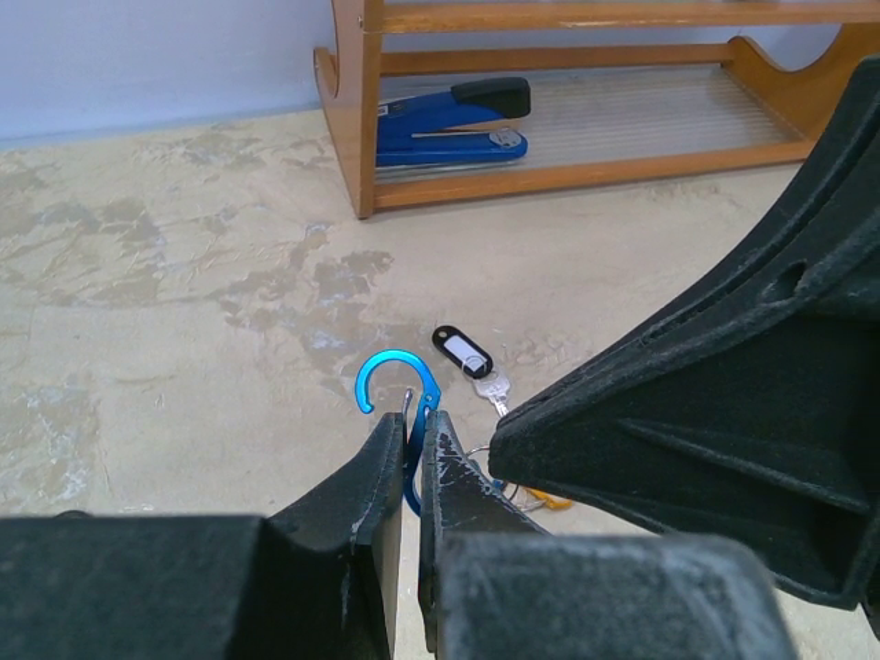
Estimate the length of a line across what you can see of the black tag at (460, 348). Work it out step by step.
Real size ≈ 4.8 cm
Opposite edges: (438, 329), (488, 374)
Size in pixels = √((488 − 438)² + (374 − 329)²) = 67 px
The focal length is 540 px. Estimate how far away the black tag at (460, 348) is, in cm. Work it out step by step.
Distance = focal length × real size ÷ size in pixels = 540 × 4.8 ÷ 67 = 38.7 cm
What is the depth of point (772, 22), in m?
0.386
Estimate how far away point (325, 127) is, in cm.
47.6
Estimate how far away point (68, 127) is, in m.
0.448
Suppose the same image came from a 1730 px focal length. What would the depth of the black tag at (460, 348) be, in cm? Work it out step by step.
Distance = focal length × real size ÷ size in pixels = 1730 × 4.8 ÷ 67 = 123.9 cm
